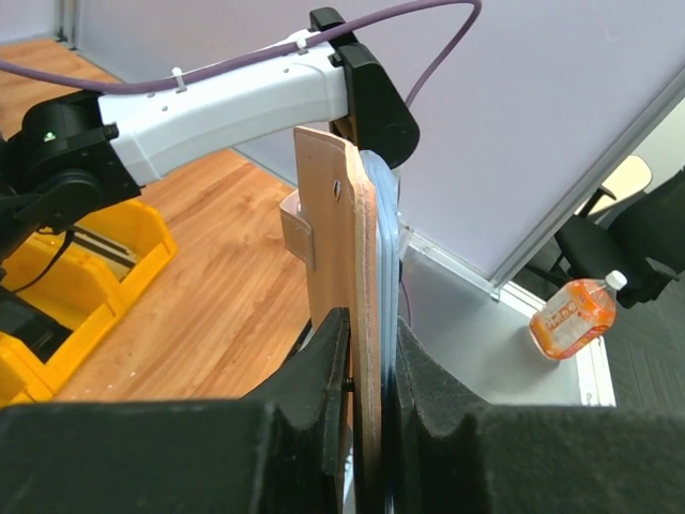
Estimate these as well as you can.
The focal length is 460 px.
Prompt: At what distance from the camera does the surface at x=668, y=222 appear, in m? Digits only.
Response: 2.163

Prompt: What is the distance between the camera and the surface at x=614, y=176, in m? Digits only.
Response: 2.430

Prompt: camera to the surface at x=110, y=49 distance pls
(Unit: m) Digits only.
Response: 0.983

